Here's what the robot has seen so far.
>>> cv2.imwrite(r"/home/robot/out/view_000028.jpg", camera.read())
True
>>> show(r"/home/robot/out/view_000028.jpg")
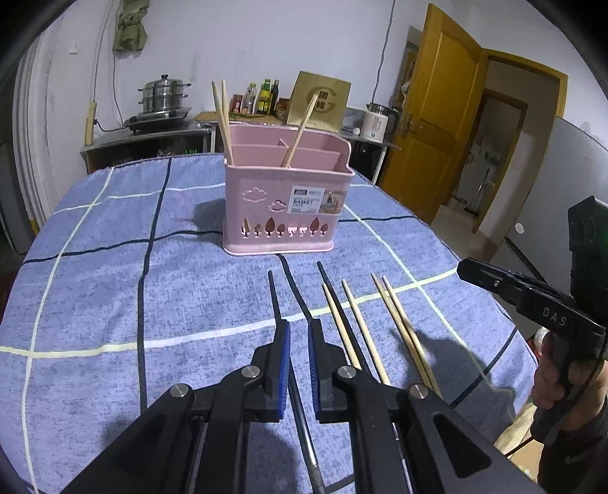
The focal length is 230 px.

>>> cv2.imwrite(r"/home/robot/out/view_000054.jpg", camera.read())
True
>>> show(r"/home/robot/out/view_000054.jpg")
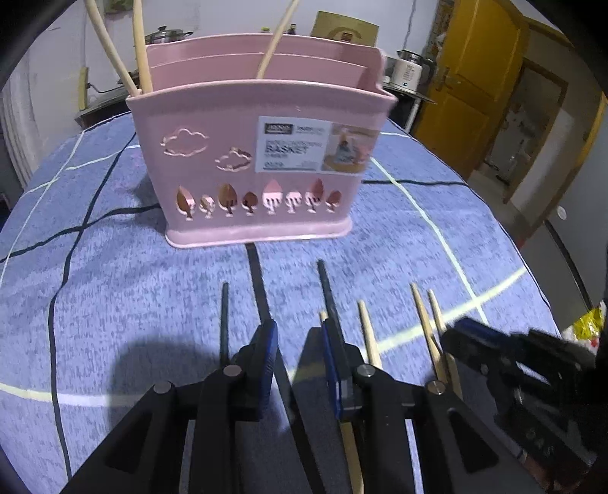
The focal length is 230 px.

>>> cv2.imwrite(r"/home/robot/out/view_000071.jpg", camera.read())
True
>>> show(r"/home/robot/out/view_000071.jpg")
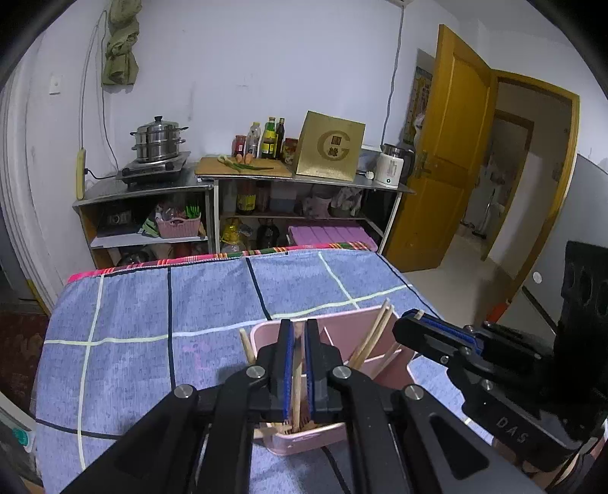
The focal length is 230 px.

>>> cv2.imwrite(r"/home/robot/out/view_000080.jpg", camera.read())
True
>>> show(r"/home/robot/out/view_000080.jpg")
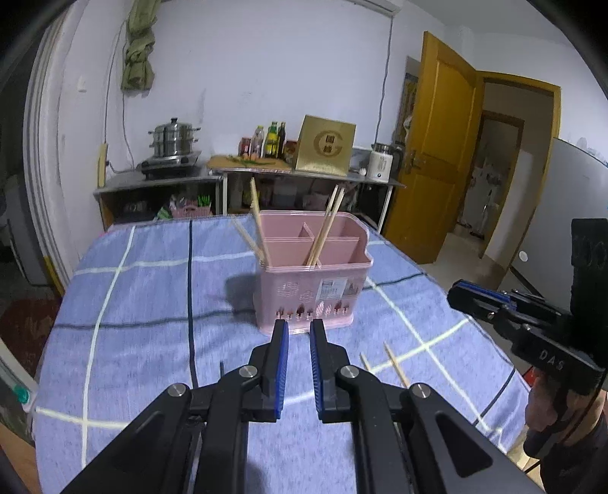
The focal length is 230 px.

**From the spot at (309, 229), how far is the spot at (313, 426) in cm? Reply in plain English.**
Straight line: 26.6 centimeters.

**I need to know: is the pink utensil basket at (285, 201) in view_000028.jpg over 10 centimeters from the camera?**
Yes

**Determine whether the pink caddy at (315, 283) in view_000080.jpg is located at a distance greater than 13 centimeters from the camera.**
Yes

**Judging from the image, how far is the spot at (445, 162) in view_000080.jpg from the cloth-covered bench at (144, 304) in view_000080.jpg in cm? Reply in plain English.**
I'd say 198.5 centimeters.

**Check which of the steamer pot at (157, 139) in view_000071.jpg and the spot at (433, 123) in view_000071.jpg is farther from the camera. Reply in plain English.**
I'd go with the spot at (433, 123) in view_000071.jpg.

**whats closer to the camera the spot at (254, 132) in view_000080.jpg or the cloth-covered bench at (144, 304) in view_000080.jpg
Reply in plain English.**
The cloth-covered bench at (144, 304) in view_000080.jpg is the nearer one.

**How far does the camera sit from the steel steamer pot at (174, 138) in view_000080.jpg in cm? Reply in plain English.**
It's about 97.8 centimeters away.

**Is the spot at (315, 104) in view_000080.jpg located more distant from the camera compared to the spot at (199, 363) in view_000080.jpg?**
Yes

